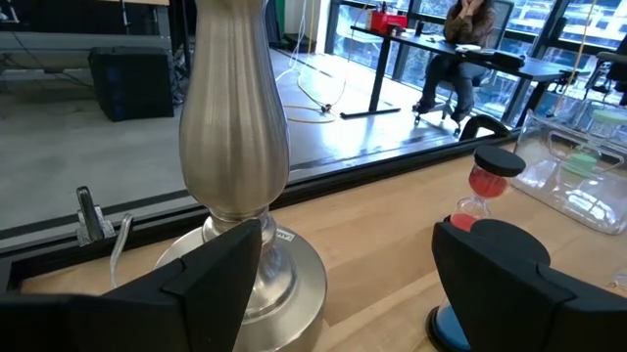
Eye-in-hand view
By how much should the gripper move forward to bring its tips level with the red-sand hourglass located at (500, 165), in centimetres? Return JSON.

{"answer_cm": 18}

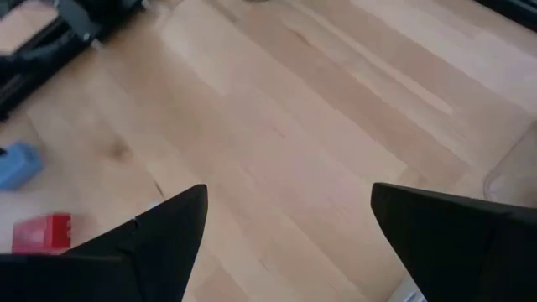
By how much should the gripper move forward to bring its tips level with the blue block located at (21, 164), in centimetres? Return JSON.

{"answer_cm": 25}

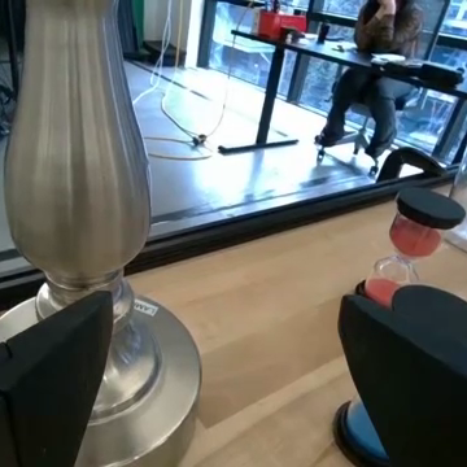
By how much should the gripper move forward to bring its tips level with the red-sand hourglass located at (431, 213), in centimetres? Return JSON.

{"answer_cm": 18}

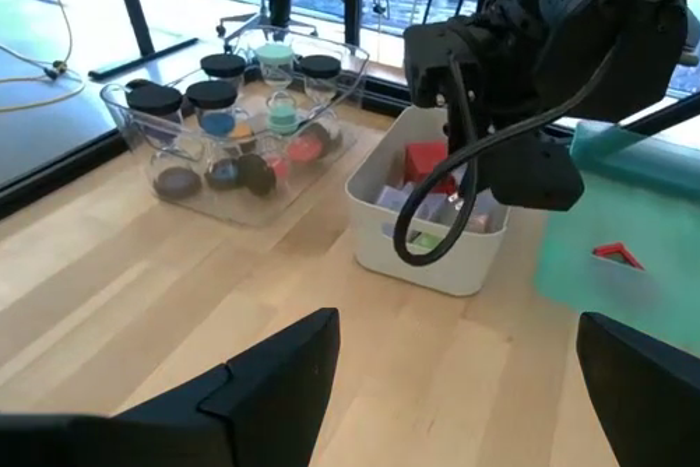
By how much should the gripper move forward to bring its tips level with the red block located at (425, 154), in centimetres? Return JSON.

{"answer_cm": 38}

